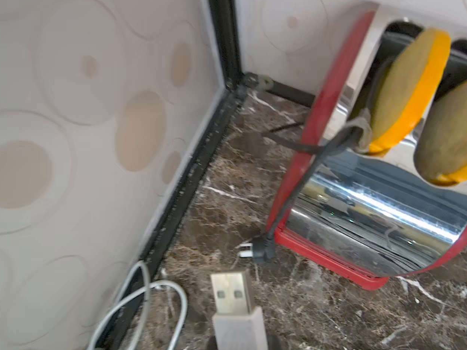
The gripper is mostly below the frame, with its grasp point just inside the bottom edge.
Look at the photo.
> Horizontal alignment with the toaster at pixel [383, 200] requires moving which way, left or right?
Right
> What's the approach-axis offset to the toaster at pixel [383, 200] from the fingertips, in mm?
141 mm
